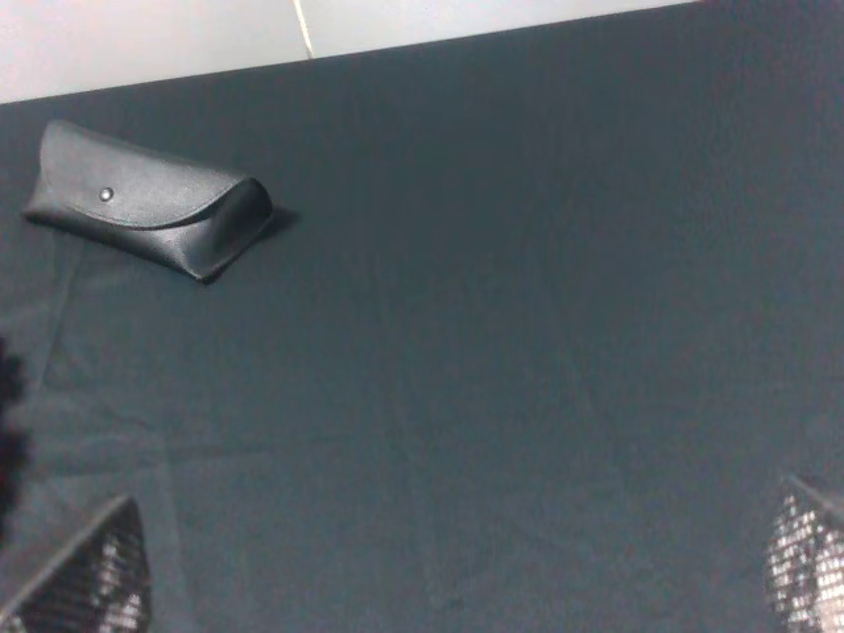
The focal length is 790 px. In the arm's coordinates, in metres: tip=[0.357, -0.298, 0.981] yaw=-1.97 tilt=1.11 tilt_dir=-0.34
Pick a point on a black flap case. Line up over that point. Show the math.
Black flap case: at (145, 198)
Where the gripper would land: below the image
Error right in the image ≈ -0.194 m
Error up in the image ≈ 0.321 m
Image right, in the arm's axes = (cos(yaw), sin(yaw)) = (cos(-1.97), sin(-1.97)) = (-0.389, -0.921)
Image up, in the arm's axes = (-sin(yaw), cos(yaw)) = (0.921, -0.389)
Move = error right × image right + error up × image up = -0.194 × (-0.389, -0.921) + 0.321 × (0.921, -0.389) = (0.371, 0.054) m
New position = tip + move = (0.357, -0.298) + (0.371, 0.054) = (0.728, -0.244) m
Length of the move = √(0.371² + 0.054²) = 0.375 m
Already lined up (within 0.02 m)? 0.375 ≥ 0.02, so no
